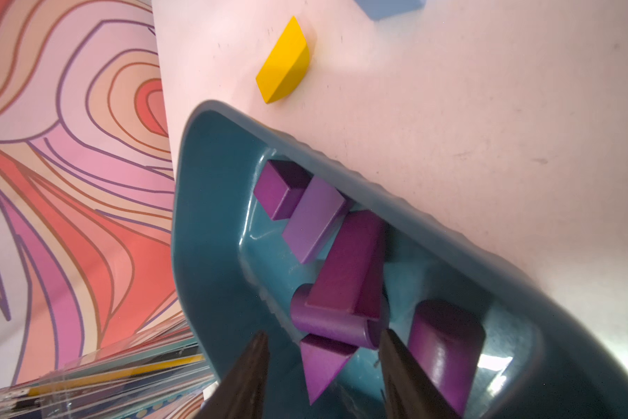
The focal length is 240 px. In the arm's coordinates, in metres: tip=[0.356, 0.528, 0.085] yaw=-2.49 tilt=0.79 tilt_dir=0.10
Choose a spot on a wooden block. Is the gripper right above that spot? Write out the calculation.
Wooden block: at (282, 73)
Spot straight below the gripper: (369, 308)
Offset right in the picture ~ -0.085 m
Offset up in the picture ~ 0.137 m
Picture right, in the arm's axes = (cos(yaw), sin(yaw)) = (cos(-2.49), sin(-2.49)) = (-0.795, -0.606)
Picture up, in the arm's axes = (-sin(yaw), cos(yaw)) = (0.606, -0.795)
Move = offset right * picture right + offset up * picture up = -0.085 * (-0.795, -0.606) + 0.137 * (0.606, -0.795) = (0.151, -0.057) m
Goal = tip + move = (0.356, 0.528) + (0.151, -0.057) = (0.507, 0.471) m
Length of the move = sqrt(0.151**2 + (-0.057)**2) = 0.161 m
Lined up (within 0.02 m)? 0.161 >= 0.02, so no
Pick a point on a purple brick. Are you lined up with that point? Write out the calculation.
Purple brick: at (282, 184)
Spot straight below the gripper: (369, 308)
Offset right in the picture ~ -0.072 m
Offset up in the picture ~ 0.060 m
Picture right, in the arm's axes = (cos(yaw), sin(yaw)) = (cos(-2.49), sin(-2.49)) = (-0.795, -0.606)
Picture up, in the arm's axes = (-sin(yaw), cos(yaw)) = (0.606, -0.795)
Move = offset right * picture right + offset up * picture up = -0.072 * (-0.795, -0.606) + 0.060 * (0.606, -0.795) = (0.094, -0.004) m
Goal = tip + move = (0.356, 0.528) + (0.094, -0.004) = (0.450, 0.524) m
Length of the move = sqrt(0.094**2 + (-0.004)**2) = 0.094 m
Lined up (within 0.02 m)? 0.094 >= 0.02, so no
